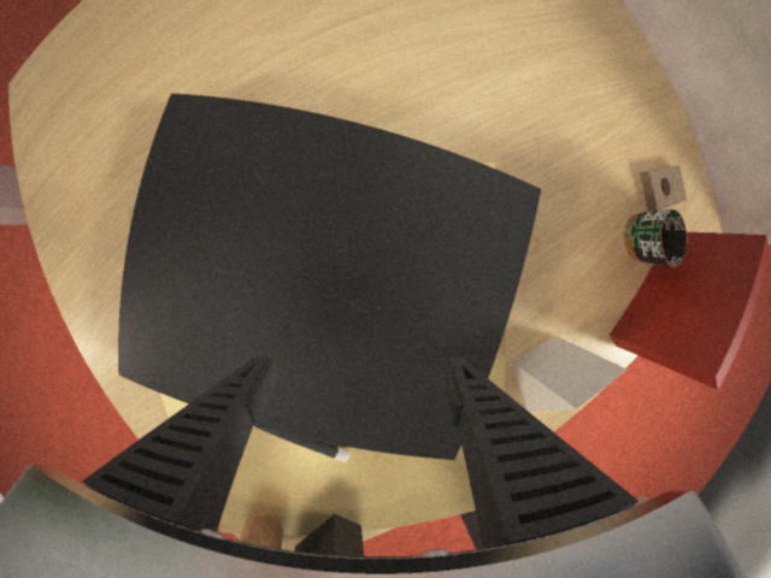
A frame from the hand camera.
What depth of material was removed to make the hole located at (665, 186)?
0.010 m.
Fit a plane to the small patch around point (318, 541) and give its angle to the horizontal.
90°.
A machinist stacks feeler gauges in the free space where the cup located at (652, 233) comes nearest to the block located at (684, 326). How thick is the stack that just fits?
0.014 m.
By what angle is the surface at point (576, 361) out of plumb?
0°.
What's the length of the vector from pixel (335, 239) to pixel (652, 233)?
0.255 m.
